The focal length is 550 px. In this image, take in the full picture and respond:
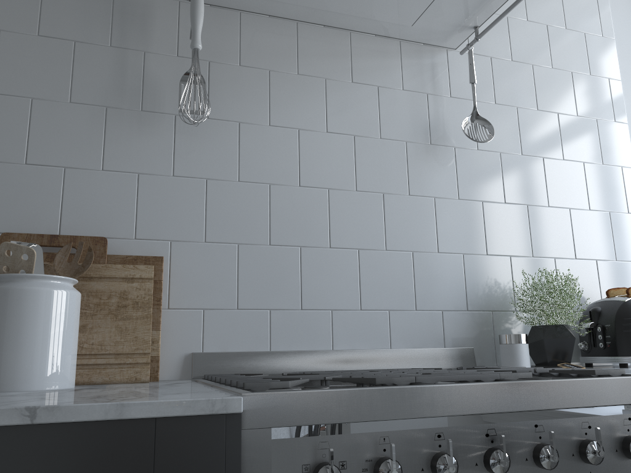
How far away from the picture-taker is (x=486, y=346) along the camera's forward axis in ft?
5.15

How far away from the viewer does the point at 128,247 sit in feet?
4.30

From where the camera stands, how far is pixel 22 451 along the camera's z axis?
630mm

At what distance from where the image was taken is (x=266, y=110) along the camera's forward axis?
1.50 m

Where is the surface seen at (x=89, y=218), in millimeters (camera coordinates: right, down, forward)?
(-535, -43, 1294)

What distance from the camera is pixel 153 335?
1258 mm

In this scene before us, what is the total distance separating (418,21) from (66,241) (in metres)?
1.14

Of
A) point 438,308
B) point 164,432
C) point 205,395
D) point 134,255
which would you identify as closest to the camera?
point 164,432

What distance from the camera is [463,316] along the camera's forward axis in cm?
156

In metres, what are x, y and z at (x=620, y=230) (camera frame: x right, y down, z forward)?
(1.02, -0.02, 1.83)

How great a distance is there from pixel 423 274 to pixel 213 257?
1.95 ft

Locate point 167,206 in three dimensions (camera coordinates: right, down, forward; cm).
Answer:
(-37, -7, 136)

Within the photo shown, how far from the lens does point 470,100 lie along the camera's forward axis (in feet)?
5.70

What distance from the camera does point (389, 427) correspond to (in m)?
0.79

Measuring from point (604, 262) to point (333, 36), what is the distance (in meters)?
1.13

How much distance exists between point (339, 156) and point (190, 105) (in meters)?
0.43

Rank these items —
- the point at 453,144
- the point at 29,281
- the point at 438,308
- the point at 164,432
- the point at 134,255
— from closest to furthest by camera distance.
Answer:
the point at 164,432
the point at 29,281
the point at 134,255
the point at 438,308
the point at 453,144

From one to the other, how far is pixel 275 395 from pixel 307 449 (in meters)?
0.09

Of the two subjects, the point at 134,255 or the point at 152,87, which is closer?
the point at 134,255

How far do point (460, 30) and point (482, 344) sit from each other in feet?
3.08

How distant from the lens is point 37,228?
1253 mm

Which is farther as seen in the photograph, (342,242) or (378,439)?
(342,242)

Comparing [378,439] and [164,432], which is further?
[378,439]
